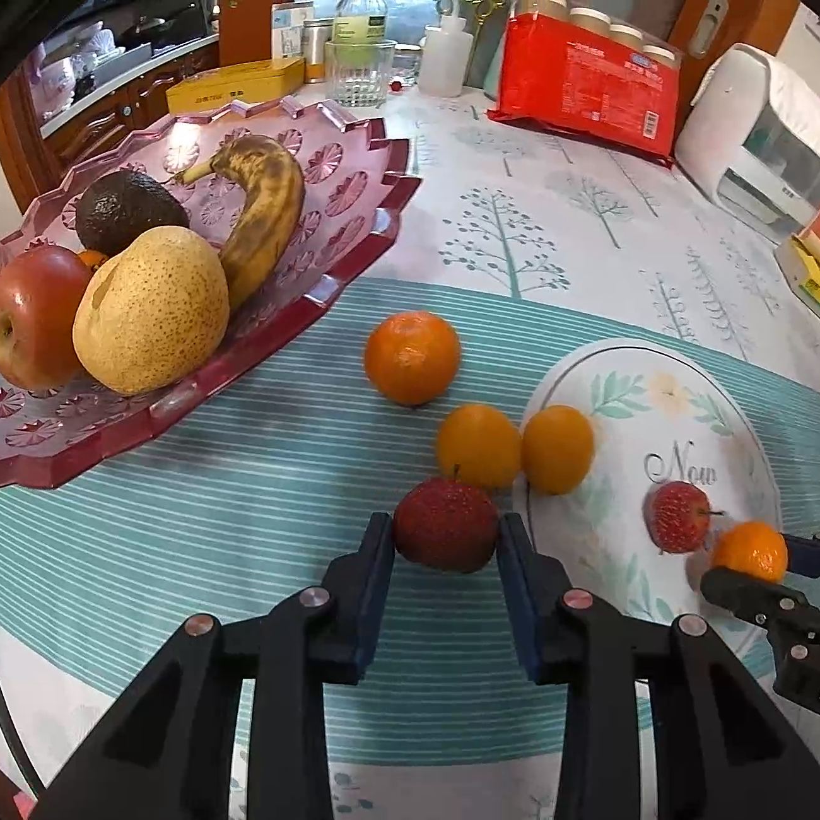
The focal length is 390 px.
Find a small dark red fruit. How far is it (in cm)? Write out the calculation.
Position in the image: (443, 522)
Endpoints: (434, 568), (457, 482)
Size in pixels = sqrt((457 - 434)^2 + (568 - 482)^2) = 89 px
Actual size ≈ 2.7 cm
Depth = focal length * actual size / size in pixels = 390 * 2.7 / 89 = 11.8 cm
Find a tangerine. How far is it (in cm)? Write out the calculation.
Position in the image: (415, 351)
Endpoints: (378, 390), (447, 322)
Size in pixels = sqrt((447 - 378)^2 + (390 - 322)^2) = 97 px
Actual size ≈ 3.9 cm
Depth = focal length * actual size / size in pixels = 390 * 3.9 / 97 = 15.7 cm
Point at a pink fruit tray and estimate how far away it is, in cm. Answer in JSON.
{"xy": [320, 135], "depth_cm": 17.8}
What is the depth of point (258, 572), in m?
0.129
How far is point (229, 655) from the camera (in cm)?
6.0
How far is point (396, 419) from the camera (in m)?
0.166
